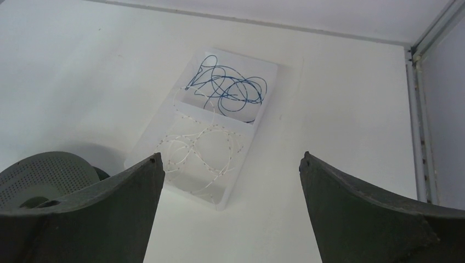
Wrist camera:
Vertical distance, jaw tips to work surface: 265 millimeters
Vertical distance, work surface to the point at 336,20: 17 millimeters
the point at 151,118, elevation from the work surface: 0 millimeters
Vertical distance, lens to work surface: 404 millimeters
